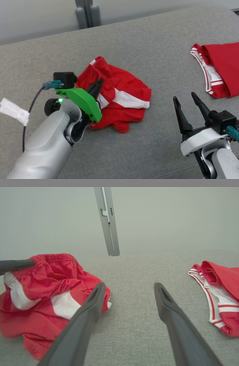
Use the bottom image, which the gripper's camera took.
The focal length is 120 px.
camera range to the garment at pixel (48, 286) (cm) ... 21.0
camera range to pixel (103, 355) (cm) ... 17.8
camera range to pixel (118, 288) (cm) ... 28.4
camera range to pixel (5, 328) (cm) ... 19.5
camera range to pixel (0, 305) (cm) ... 19.5
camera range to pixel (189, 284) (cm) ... 26.7
